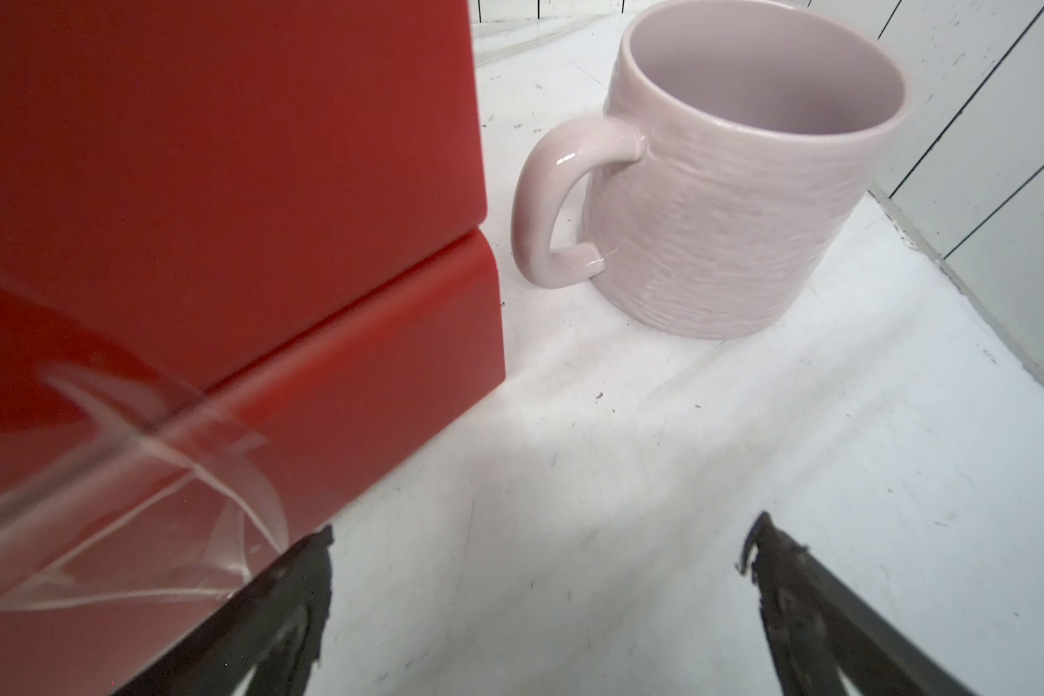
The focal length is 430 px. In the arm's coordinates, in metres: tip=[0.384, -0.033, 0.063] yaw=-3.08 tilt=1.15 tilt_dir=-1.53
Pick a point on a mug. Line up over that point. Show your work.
Mug: at (727, 228)
Spot straight below the gripper: (545, 627)
Error right in the picture ≈ 0.060 m
Error up in the picture ≈ 0.103 m
Picture right, in the arm's axes = (cos(yaw), sin(yaw)) = (cos(-3.08), sin(-3.08)) = (-0.998, -0.062)
Picture up, in the arm's axes = (-sin(yaw), cos(yaw)) = (0.062, -0.998)
Move = error right × picture right + error up × picture up = 0.060 × (-0.998, -0.062) + 0.103 × (0.062, -0.998) = (-0.053, -0.107) m
New position = tip + move = (0.384, -0.033) + (-0.053, -0.107) = (0.331, -0.140) m
Distance to move = √((-0.053)² + (-0.107)²) = 0.119 m
Lined up to begin with (within 0.02 m)? 0.119 ≥ 0.02, so no
